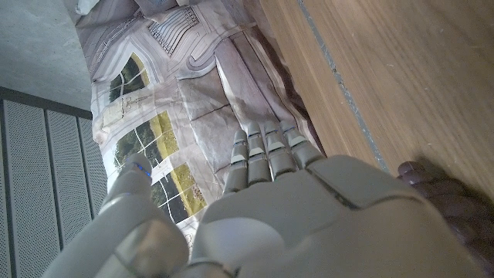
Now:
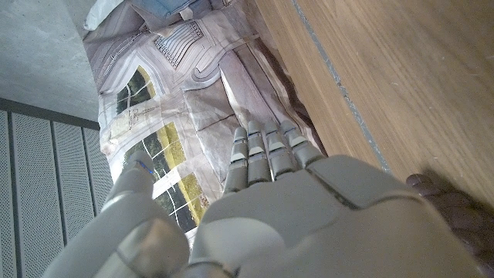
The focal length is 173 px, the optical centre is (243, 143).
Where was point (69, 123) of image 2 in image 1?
[64, 112]
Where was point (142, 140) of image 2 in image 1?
[134, 129]
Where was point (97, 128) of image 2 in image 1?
[91, 117]
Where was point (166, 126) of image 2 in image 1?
[159, 115]
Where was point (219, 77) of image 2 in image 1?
[214, 66]
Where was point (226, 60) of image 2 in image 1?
[222, 48]
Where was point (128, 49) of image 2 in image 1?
[121, 34]
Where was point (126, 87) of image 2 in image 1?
[119, 75]
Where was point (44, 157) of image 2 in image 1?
[39, 147]
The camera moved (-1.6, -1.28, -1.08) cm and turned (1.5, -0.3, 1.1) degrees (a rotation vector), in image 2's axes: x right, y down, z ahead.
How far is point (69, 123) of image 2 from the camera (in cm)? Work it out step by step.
Match in image 1: (64, 112)
Lens distortion: small
Without the rotation = (64, 112) rotated by (-1.5, 0.3, -1.1) degrees = (66, 120)
Shift in x = 66 - 69 = -3 px, too small to triangulate
Depth ~ 124.4 cm
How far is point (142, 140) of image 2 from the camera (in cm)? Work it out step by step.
Match in image 1: (134, 129)
Lens distortion: small
Without the rotation = (134, 129) rotated by (-1.5, 0.3, -1.1) degrees = (135, 136)
Shift in x = 135 - 142 = -7 px, too small to triangulate
Depth ~ 61.4 cm
